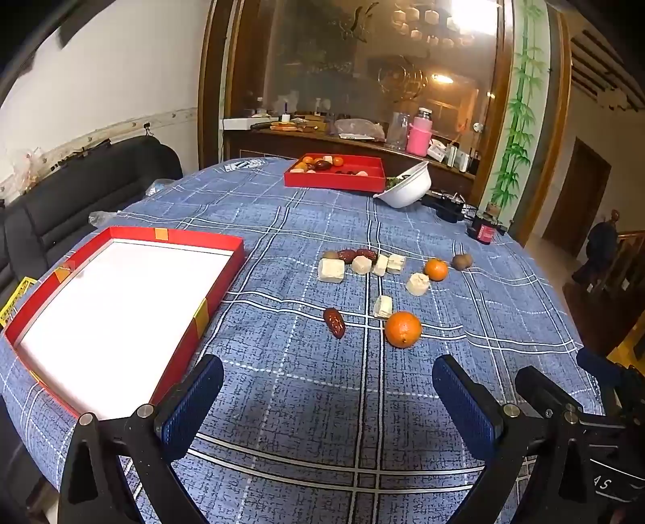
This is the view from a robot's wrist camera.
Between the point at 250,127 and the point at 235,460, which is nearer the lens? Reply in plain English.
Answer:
The nearer one is the point at 235,460.
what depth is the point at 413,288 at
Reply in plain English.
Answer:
That's 28.8 cm.
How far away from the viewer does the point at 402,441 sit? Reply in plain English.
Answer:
Close to 15.3 cm.
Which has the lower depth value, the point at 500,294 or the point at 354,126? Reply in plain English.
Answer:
I'd say the point at 500,294.
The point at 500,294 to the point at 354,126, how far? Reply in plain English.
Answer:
96.8 cm
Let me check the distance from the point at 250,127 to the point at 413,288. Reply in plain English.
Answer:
approx 106.0 cm
